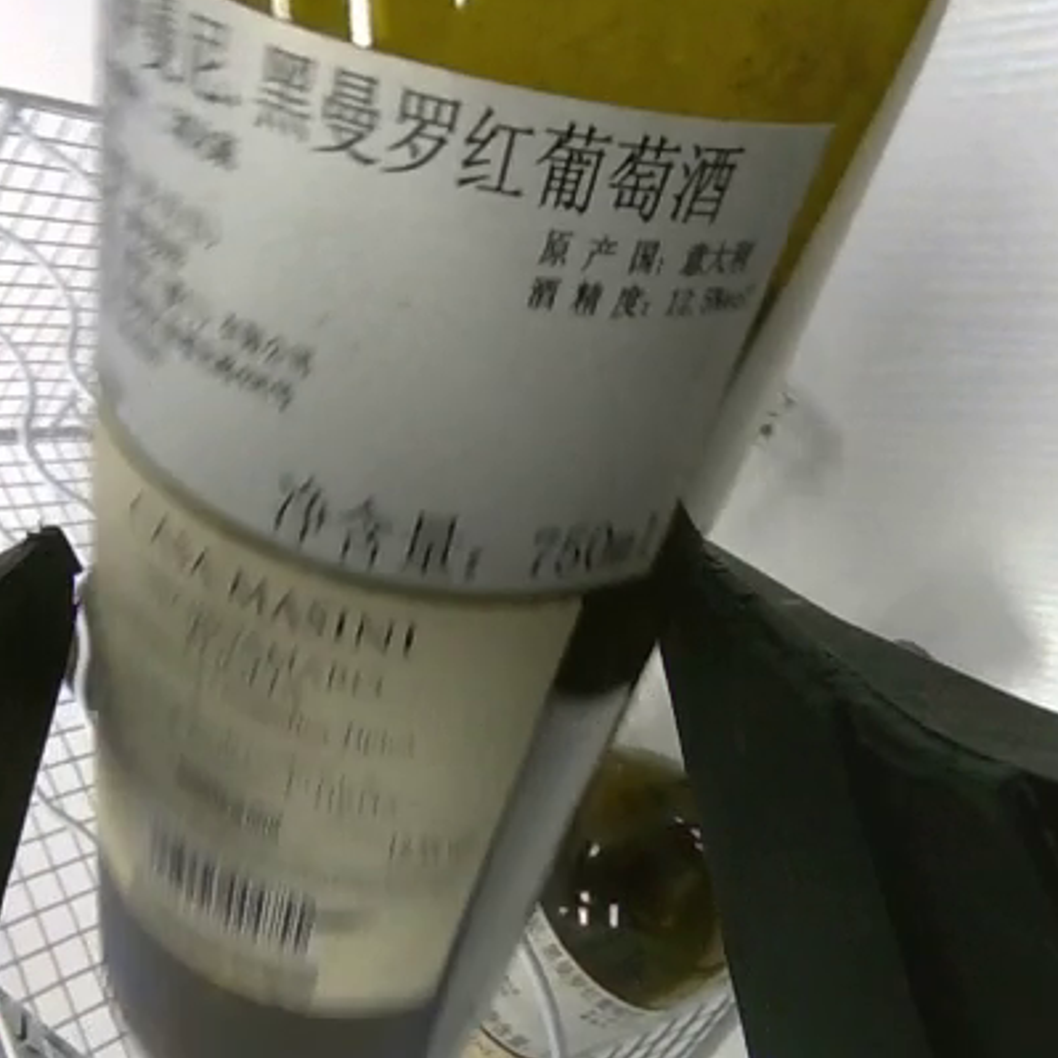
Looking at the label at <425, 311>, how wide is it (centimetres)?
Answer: 5.5 centimetres
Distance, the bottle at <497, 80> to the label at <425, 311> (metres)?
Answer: 0.017 metres
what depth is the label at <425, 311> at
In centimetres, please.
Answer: 7.7 centimetres
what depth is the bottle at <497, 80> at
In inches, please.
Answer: 2.7 inches
